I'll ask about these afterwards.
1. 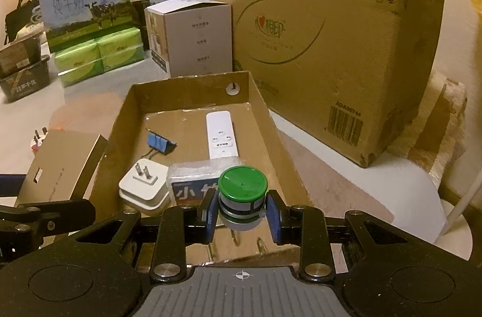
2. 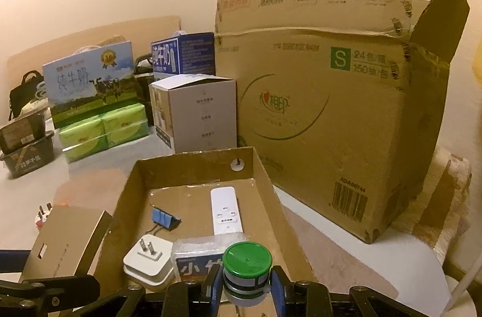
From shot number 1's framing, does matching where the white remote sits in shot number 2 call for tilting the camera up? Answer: yes
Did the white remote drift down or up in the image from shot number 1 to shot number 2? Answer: down
